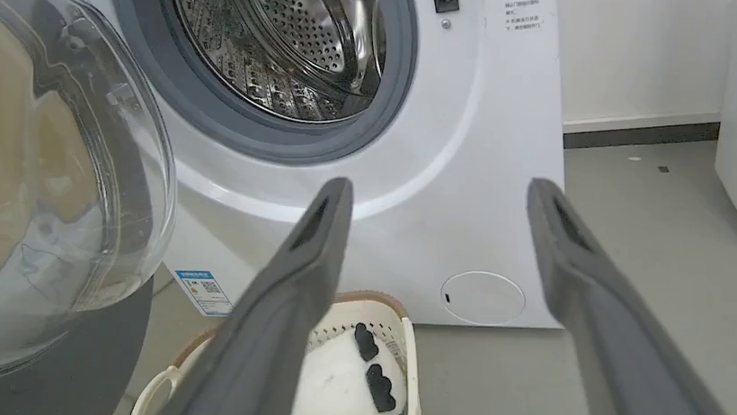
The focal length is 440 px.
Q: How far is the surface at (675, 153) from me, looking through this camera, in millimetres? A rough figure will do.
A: 855 mm.
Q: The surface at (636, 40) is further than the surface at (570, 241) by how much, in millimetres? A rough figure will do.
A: 690 mm.
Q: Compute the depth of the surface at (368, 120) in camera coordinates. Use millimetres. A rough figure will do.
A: 489 mm.
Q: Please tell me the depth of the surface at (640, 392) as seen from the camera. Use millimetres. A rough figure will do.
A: 60 mm.
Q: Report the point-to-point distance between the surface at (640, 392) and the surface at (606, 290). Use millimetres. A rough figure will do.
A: 18 mm.
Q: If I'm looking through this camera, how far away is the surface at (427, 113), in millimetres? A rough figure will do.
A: 464 mm.
